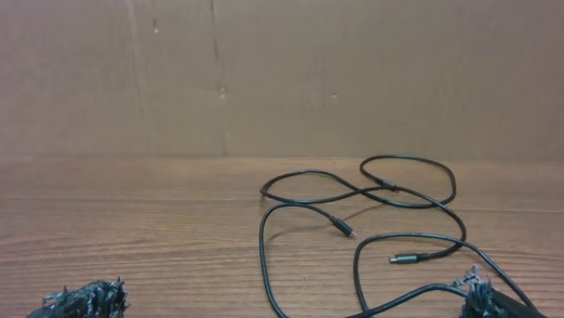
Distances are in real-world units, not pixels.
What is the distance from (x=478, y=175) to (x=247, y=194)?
0.364m

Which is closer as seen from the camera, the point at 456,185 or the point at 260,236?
the point at 260,236

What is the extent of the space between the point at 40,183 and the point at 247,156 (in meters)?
0.342

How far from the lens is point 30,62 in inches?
24.87

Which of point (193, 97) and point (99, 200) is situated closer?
point (99, 200)

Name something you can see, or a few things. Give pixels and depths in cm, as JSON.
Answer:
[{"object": "brown cardboard wall", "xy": [298, 66], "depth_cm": 57.9}]

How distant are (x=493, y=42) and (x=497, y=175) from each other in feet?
0.675

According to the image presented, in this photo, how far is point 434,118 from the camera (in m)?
0.582

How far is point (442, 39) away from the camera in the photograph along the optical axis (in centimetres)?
53.5

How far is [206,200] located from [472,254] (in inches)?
13.73

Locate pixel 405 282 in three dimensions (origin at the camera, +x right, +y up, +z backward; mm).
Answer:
(124, -124, -341)

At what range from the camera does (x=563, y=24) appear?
50.5cm

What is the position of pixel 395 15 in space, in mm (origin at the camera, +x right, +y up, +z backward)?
(173, 217, -531)

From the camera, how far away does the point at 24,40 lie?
2.029 feet

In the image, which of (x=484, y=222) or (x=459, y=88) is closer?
(x=484, y=222)

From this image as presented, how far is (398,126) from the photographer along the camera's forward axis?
1.955 ft

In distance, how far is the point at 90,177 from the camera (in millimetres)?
594

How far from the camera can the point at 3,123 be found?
68.6 cm
